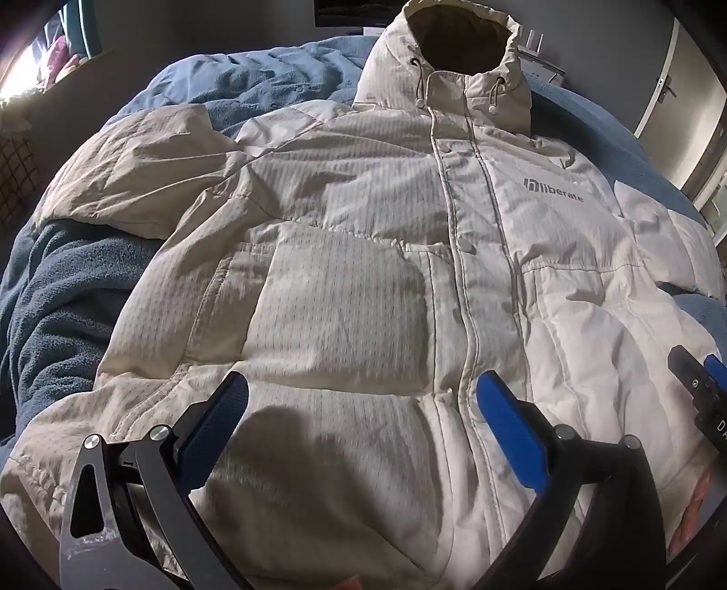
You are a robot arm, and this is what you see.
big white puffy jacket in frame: Y
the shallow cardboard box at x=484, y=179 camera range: not visible
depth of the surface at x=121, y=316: 140mm
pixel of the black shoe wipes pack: can't see any black shoe wipes pack
